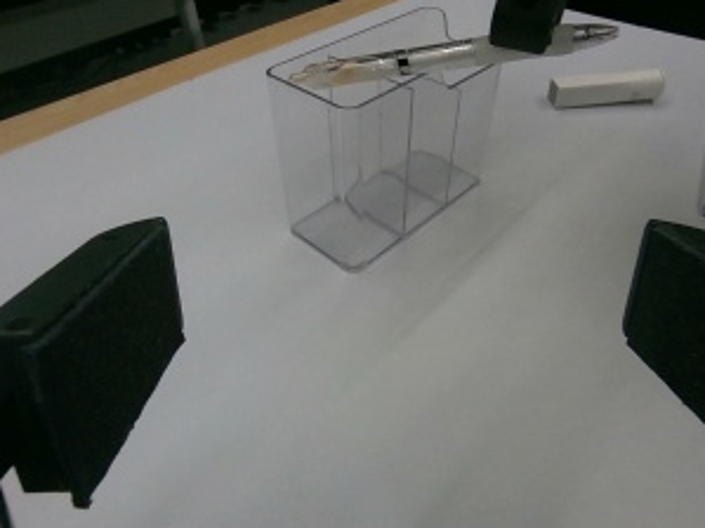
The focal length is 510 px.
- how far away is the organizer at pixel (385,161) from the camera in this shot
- 25.8 cm
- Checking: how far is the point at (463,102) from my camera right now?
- 28.2 cm
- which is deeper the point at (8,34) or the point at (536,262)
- the point at (8,34)
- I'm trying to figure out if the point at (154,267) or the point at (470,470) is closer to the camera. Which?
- the point at (154,267)
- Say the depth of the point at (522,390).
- 23.6 cm
